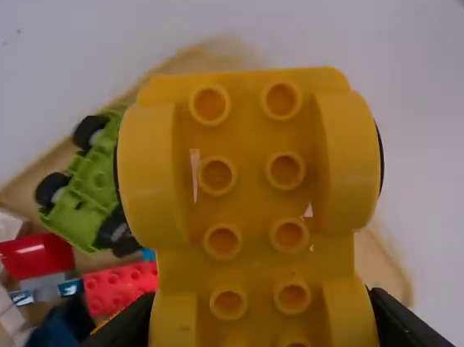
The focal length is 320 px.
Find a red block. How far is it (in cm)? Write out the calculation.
Position in the image: (37, 255)
Opposite edges: (31, 235), (40, 276)
Size in pixels = √((40 − 31)² + (276 − 235)²) = 42 px
True size ≈ 3.0 cm
Distance = focal length × true size ÷ size in pixels = 320 × 3.0 ÷ 42 = 22.9 cm
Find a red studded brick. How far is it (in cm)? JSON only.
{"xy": [120, 287], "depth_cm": 23.3}
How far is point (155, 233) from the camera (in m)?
0.069
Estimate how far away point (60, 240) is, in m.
0.232
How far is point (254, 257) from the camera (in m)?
0.078
